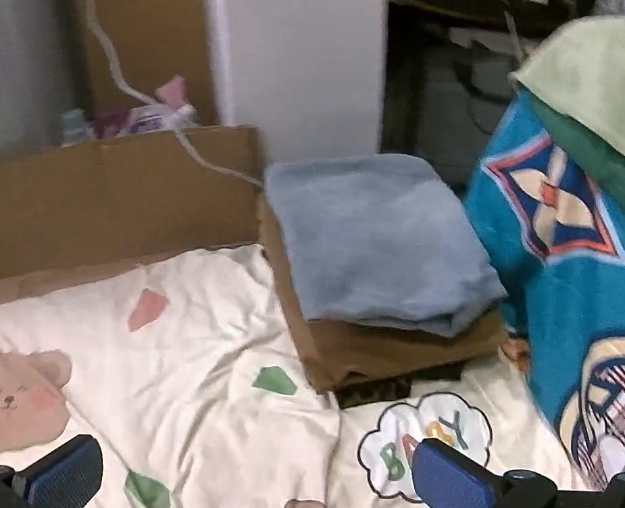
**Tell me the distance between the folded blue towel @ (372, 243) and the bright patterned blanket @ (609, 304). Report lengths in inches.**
11 in

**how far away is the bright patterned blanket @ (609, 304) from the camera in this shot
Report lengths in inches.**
17 in

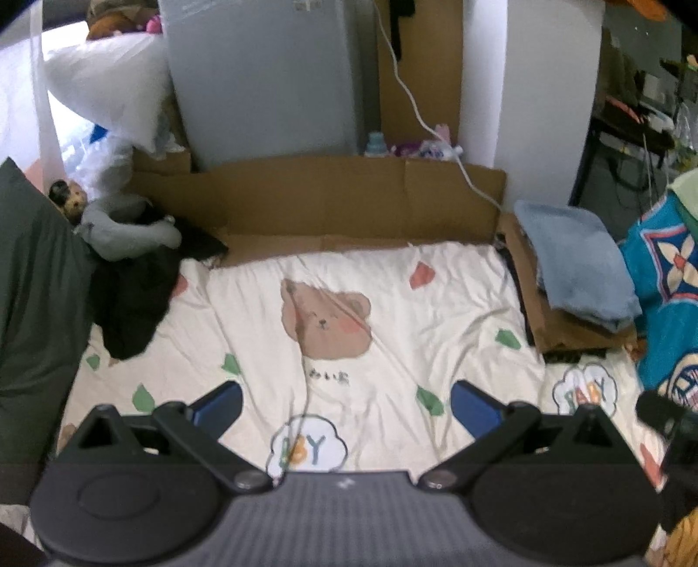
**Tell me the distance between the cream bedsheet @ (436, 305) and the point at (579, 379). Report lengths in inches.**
13 in

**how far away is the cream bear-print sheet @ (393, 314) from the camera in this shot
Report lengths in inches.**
25 in

